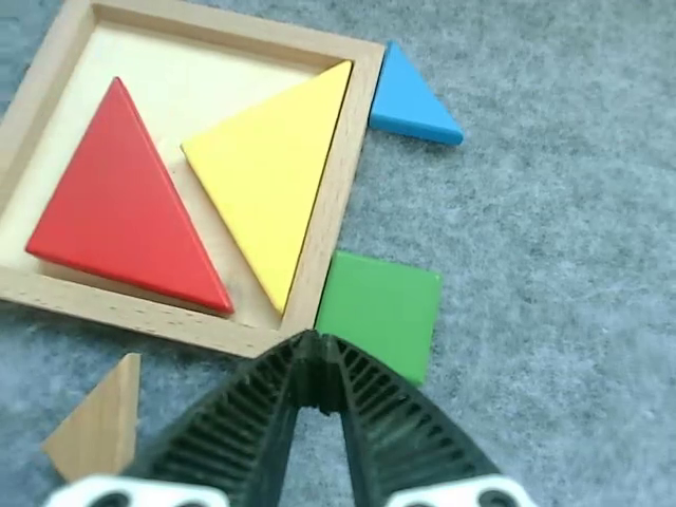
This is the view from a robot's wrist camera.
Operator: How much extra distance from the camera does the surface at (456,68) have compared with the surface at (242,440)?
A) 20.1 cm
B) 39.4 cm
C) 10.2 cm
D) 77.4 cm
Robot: C
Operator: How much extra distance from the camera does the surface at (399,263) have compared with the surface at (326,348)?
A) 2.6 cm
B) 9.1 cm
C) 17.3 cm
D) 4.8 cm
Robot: D
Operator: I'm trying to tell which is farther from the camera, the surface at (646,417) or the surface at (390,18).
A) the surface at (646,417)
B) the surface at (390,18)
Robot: B
